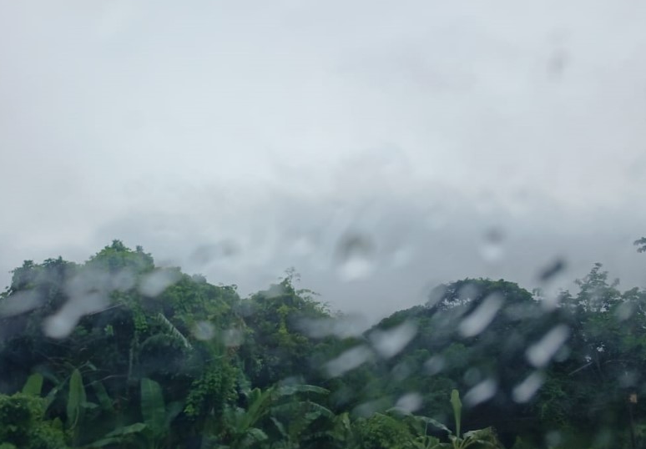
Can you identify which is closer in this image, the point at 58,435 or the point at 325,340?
the point at 58,435

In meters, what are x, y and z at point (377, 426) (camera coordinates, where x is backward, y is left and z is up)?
(-18.60, -1.25, -4.63)

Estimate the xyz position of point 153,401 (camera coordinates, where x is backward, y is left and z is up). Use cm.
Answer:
(-1650, 348, -362)

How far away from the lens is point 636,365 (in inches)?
948

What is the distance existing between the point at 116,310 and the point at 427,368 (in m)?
12.5

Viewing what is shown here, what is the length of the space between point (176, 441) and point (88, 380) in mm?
2560

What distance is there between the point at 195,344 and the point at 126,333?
5.62 feet

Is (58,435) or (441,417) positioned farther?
(441,417)

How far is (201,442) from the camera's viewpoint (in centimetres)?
1714

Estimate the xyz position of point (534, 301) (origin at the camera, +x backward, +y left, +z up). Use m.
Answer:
(-27.55, -7.17, -2.62)

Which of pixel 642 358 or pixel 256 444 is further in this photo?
pixel 642 358

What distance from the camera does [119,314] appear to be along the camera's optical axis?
60.9 feet

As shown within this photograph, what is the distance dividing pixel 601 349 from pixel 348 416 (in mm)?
9921

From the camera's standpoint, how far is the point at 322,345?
24.0 m

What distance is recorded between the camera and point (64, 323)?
61.8 feet

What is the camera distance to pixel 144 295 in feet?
62.5

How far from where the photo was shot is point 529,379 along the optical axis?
85.0 ft

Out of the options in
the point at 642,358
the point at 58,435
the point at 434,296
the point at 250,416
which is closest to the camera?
the point at 58,435

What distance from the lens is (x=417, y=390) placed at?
85.7 feet

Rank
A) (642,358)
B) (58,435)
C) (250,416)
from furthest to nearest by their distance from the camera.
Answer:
(642,358) > (250,416) > (58,435)

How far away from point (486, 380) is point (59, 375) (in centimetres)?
1408

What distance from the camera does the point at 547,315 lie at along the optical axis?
26978 mm

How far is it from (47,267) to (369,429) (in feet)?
28.3
